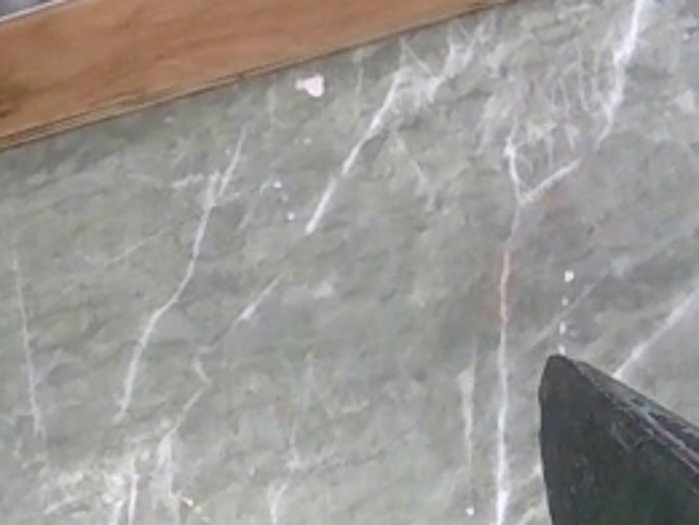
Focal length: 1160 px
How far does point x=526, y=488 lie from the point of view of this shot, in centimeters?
41.1
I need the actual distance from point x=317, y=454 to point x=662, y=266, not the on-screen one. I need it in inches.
5.7
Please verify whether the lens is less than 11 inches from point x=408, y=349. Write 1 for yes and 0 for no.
0
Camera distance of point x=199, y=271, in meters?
0.464
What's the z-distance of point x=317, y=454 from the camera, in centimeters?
42.5
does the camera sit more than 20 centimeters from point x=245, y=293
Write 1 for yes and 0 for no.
1
